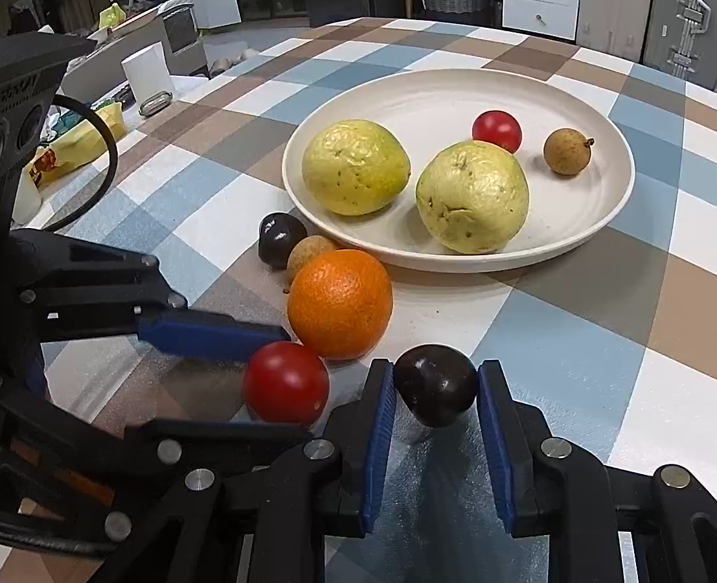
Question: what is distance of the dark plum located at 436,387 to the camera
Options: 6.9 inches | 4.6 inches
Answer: 4.6 inches

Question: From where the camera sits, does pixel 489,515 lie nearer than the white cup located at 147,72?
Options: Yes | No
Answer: Yes

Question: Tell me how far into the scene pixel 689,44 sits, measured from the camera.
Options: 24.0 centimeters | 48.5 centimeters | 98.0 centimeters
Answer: 98.0 centimeters

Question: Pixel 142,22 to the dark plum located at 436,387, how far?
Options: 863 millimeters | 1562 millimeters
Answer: 1562 millimeters

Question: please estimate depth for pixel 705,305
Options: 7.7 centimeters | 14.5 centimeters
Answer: 14.5 centimeters

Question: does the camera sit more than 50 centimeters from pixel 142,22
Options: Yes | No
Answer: Yes

